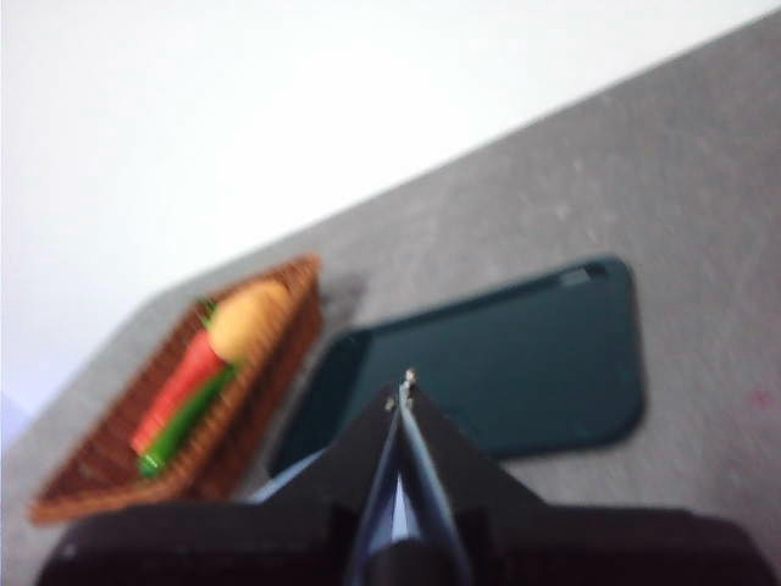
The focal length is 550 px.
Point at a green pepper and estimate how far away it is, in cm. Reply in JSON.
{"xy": [159, 454], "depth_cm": 44.3}
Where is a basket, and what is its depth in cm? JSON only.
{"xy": [99, 479], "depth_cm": 48.1}
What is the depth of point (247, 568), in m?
0.053
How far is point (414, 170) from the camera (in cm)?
78.8
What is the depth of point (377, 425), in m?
0.105
